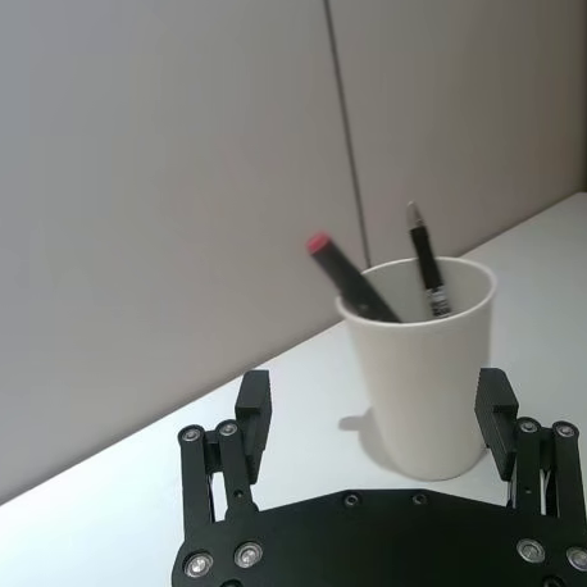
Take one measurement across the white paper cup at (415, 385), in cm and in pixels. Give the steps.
Real size ≈ 13.1 cm
Edges: (415, 260), (415, 477)
Size in pixels = 477 - 260 = 217 px
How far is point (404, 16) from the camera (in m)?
0.484
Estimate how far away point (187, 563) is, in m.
0.107
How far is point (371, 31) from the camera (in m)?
0.463
